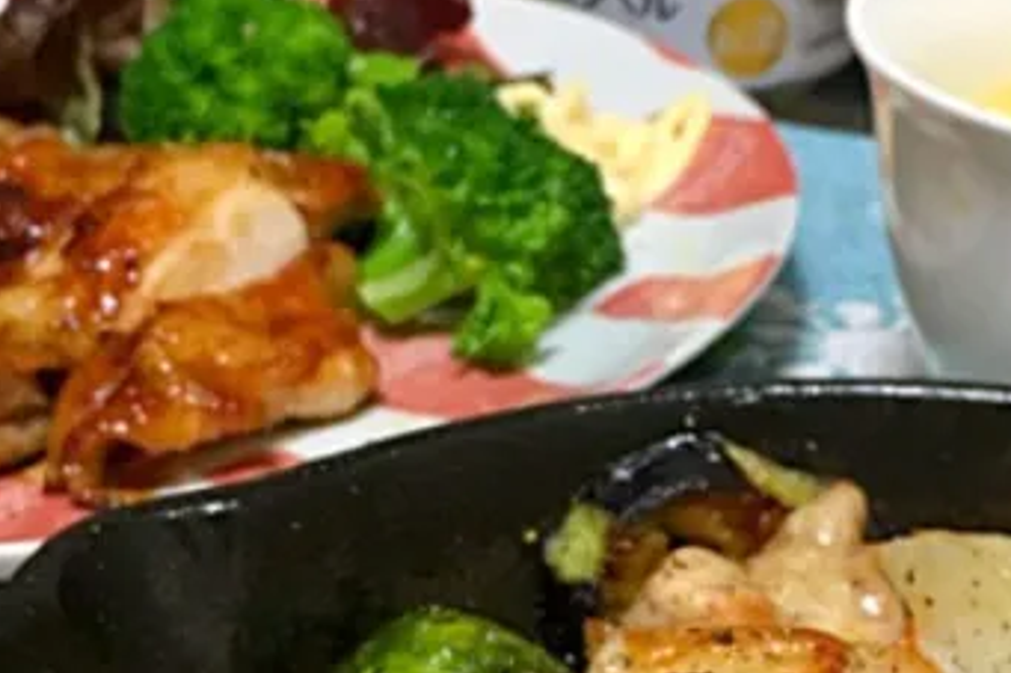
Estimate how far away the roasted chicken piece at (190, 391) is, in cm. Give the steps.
Endpoints: (44, 449), (365, 332)
Actual size ≈ 5.0 cm
Size in pixels = √((365 − 44)² + (449 − 332)²) = 342 px
Focal length ≈ 2370 px
Depth = focal length × actual size / size in pixels = 2370 × 5.0 / 342 = 34.6 cm
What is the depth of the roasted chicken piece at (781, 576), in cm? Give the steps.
Endpoints: (624, 610), (908, 629)
Actual size ≈ 3.1 cm
Size in pixels = √((908 − 624)² + (629 − 610)²) = 285 px
Depth = focal length × actual size / size in pixels = 2370 × 3.1 / 285 = 25.8 cm
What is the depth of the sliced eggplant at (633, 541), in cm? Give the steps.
Endpoints: (546, 642), (820, 477)
Actual size ≈ 3.6 cm
Size in pixels = √((820 − 546)² + (642 − 477)²) = 320 px
Depth = focal length × actual size / size in pixels = 2370 × 3.6 / 320 = 26.7 cm
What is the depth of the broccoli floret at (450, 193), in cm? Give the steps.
Endpoints: (354, 60), (610, 281)
Actual size ≈ 5.5 cm
Size in pixels = √((610 − 354)² + (281 − 60)²) = 338 px
Depth = focal length × actual size / size in pixels = 2370 × 5.5 / 338 = 38.6 cm
